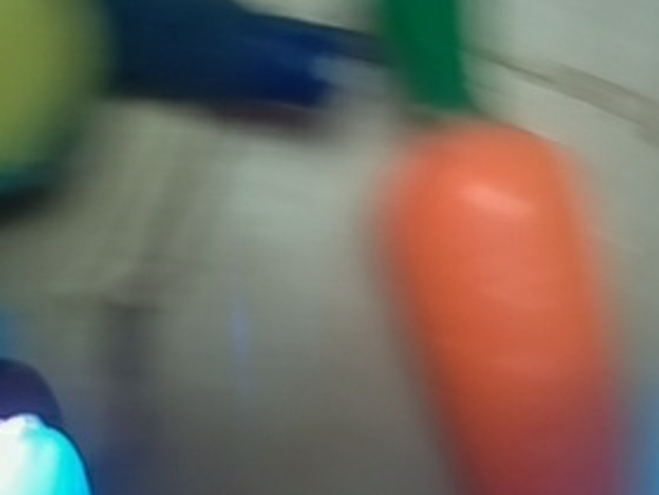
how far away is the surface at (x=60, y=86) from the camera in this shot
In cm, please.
around 10.1 centimetres
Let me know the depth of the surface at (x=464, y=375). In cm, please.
around 11.7 centimetres
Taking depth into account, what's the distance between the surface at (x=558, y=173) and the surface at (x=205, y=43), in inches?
around 2.1 inches
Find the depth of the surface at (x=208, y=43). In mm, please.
around 107 millimetres
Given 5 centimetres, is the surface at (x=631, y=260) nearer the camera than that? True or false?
false
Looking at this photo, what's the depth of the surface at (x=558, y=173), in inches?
around 4.3 inches
